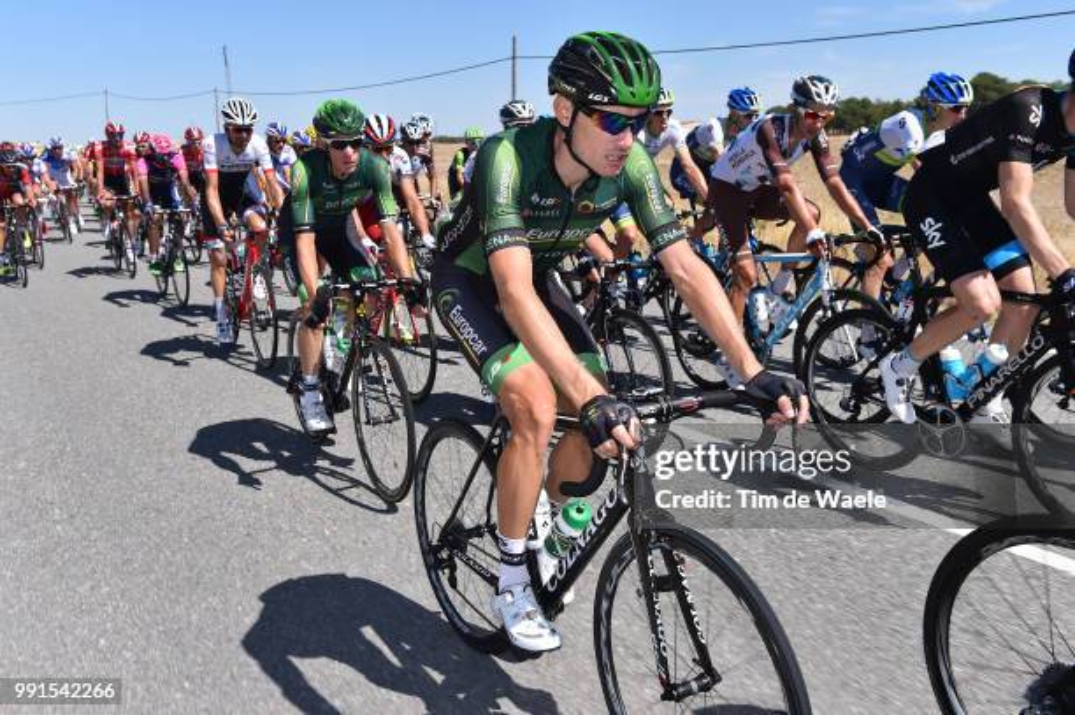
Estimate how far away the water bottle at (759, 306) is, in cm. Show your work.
Edge pixels: (757, 287), (759, 332)
Actual size ≈ 37.0 cm
Size in the image = √((759 - 757)² + (332 - 287)²) = 45 px
Focal length ≈ 810 px
Distance from the camera = focal length × actual size / size in the image = 810 × 37.0 / 45 = 666.0 cm
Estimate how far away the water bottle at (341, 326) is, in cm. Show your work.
Edge pixels: (341, 295), (342, 356)
Actual size ≈ 40.3 cm
Size in the image = √((342 - 341)² + (356 - 295)²) = 61 px
Distance from the camera = focal length × actual size / size in the image = 810 × 40.3 / 61 = 535.1 cm
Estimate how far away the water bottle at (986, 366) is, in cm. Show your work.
Edge pixels: (969, 379), (1006, 346)
Actual size ≈ 27.1 cm
Size in the image = √((1006 - 969)² + (379 - 346)²) = 50 px
Distance from the camera = focal length × actual size / size in the image = 810 × 27.1 / 50 = 439.0 cm
